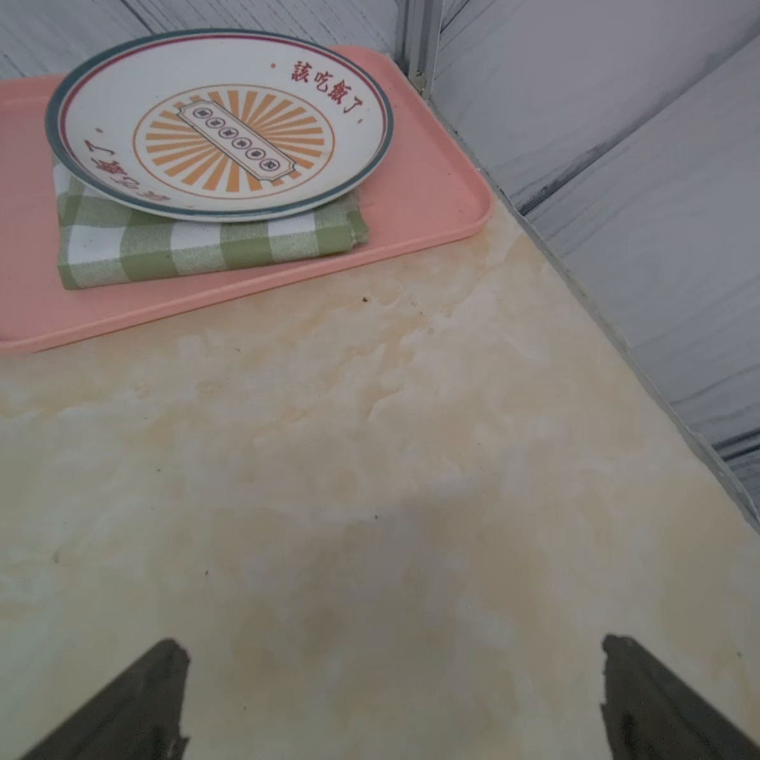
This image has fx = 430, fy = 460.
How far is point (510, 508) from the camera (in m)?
0.197
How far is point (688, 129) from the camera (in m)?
0.252
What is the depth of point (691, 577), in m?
0.190
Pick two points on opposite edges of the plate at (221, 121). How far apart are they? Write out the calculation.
Physical size ≈ 19.7 cm
Edge pixels: (45, 125), (392, 125)
Size in the image = 392 - 45 = 347 px
